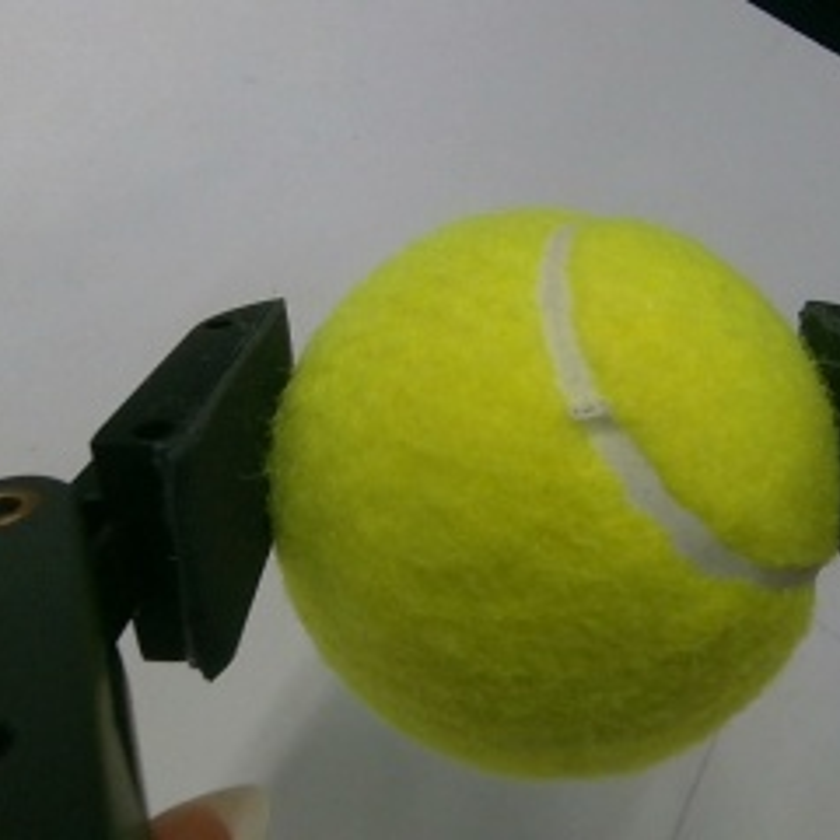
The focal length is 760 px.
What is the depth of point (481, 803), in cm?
15.4
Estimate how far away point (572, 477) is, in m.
0.071
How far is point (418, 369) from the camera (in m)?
0.078
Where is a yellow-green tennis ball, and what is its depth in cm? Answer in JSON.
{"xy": [558, 481], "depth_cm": 7.1}
